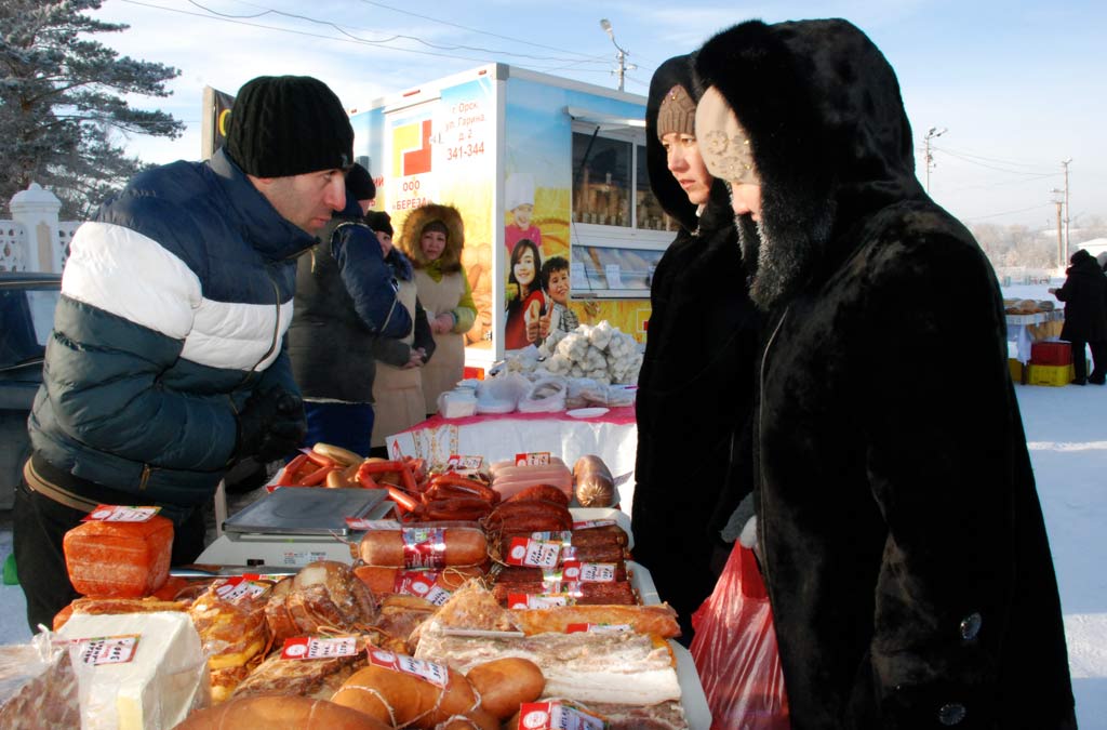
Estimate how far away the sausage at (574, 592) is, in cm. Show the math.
Edges: (494, 594), (634, 593)
True span ≈ 32.6 cm
Apparent span = √((634 - 494)² + (594 - 593)²) = 140 px
Focal length ≈ 750 px
Distance = focal length · true span / apparent span = 750 · 32.6 / 140 = 174.6 cm
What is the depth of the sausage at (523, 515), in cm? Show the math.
Edges: (485, 519), (573, 520)
True span ≈ 24.3 cm
Apparent span = √((573 - 485)² + (520 - 519)²) = 88 px
Distance = focal length · true span / apparent span = 750 · 24.3 / 88 = 207.1 cm
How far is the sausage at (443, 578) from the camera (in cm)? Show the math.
Edges: (355, 573), (483, 576)
True span ≈ 30.8 cm
Apparent span = √((483 - 355)² + (576 - 573)²) = 128 px
Distance = focal length · true span / apparent span = 750 · 30.8 / 128 = 180.5 cm
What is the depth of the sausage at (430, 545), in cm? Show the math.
Edges: (356, 548), (487, 546)
True span ≈ 32.7 cm
Apparent span = √((487 - 356)² + (548 - 546)²) = 131 px
Distance = focal length · true span / apparent span = 750 · 32.7 / 131 = 187.2 cm
